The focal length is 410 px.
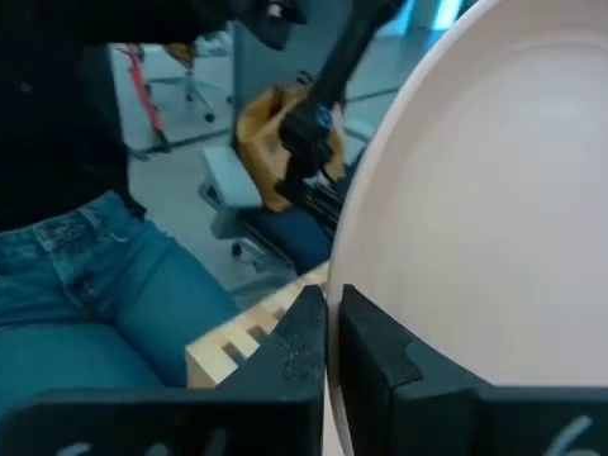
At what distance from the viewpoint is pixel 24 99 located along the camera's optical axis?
20.21 inches

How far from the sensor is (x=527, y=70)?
0.124 meters

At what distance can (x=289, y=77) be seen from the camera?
3.801ft

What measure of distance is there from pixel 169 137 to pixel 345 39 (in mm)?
1861

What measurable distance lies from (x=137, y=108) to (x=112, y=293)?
2172mm

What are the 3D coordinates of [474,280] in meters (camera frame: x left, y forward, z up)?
(-0.054, 0.131, -0.017)

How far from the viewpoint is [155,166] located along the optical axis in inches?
82.72

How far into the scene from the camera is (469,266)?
0.426ft

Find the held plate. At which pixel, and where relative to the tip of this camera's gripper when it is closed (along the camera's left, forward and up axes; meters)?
(525, 215), offset (-0.063, 0.023, 0.023)

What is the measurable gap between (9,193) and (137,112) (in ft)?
6.963

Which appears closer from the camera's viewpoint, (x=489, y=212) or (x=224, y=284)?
(x=489, y=212)

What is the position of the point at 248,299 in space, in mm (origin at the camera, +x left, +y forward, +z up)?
(199, 1473, -258)

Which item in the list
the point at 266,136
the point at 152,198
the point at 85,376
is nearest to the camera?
the point at 85,376

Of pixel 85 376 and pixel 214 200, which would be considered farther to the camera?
pixel 214 200

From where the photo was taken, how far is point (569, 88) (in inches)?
5.07

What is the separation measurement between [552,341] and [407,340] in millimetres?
97

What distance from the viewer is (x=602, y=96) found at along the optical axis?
13.2cm

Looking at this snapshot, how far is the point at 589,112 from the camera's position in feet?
0.433
